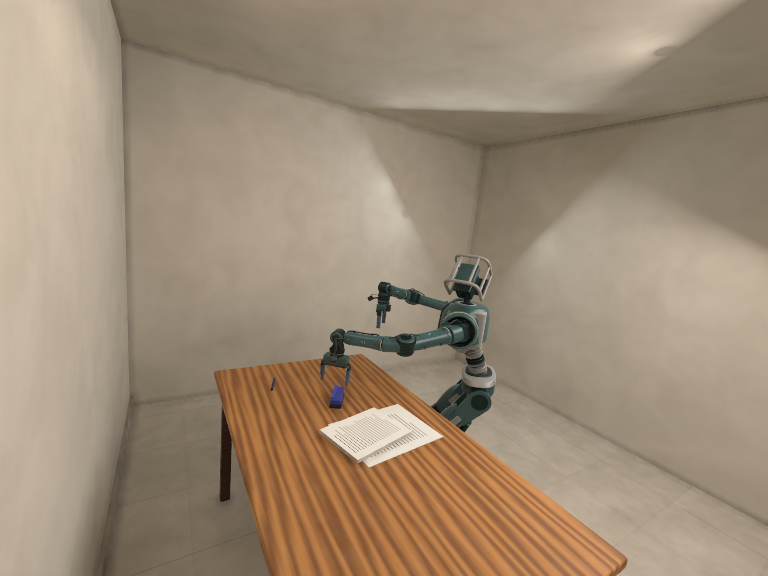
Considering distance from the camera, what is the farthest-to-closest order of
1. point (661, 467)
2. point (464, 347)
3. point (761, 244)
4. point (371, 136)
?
point (371, 136) > point (661, 467) > point (761, 244) > point (464, 347)

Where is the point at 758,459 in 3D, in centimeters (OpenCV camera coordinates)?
(234.8, 107.5, 219.4)

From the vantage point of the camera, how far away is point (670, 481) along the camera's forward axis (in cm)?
249.5

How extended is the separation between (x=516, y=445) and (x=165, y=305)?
294.3 cm

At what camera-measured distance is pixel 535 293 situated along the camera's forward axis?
352.0cm

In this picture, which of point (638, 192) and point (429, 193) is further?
point (429, 193)

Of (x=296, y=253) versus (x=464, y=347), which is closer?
(x=464, y=347)

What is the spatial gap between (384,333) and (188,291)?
1.951m

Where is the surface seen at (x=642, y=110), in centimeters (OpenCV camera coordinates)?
(189.5, -130.1, 256.6)

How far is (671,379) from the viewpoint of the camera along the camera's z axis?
101.26 inches

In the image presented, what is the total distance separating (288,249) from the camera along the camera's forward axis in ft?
10.243

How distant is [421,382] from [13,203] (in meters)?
3.426

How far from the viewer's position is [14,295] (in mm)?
679

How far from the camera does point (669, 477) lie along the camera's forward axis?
99.97 inches

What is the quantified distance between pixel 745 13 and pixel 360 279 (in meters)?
2.933

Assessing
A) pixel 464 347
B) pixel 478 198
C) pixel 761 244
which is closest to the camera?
pixel 464 347

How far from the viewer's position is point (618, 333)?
287.3 cm

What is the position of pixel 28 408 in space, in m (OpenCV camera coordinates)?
(-0.757, 0.257, 0.746)

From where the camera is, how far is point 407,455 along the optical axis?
1311 mm

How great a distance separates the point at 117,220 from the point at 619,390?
3816 mm

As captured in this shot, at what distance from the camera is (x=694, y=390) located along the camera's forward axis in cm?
246.0

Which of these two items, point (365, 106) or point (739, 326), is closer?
point (739, 326)

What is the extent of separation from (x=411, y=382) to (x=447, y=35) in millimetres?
2958
